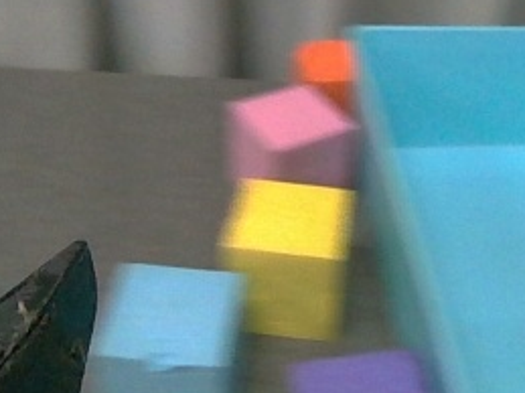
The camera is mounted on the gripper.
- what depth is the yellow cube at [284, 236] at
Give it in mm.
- Around 421 mm.
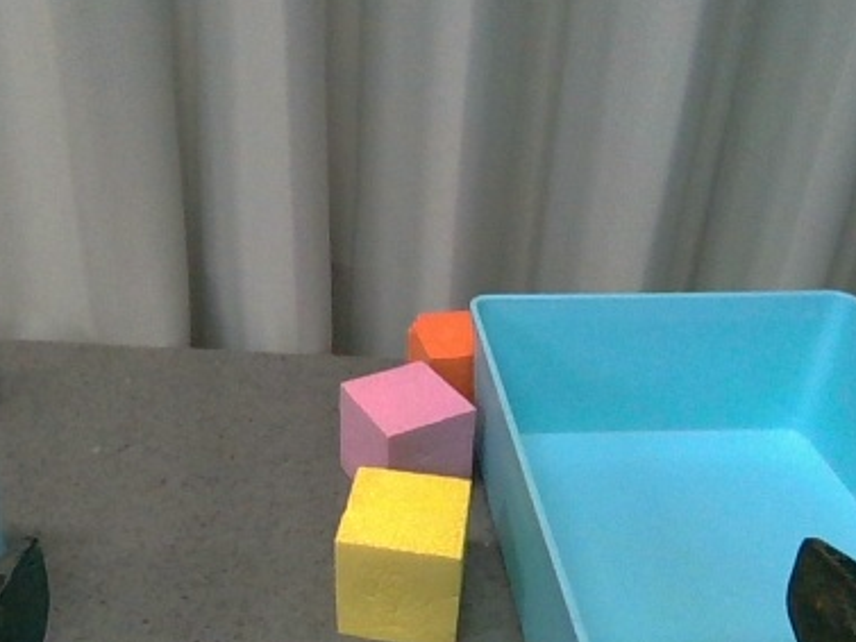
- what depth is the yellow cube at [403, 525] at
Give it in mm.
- Around 428 mm.
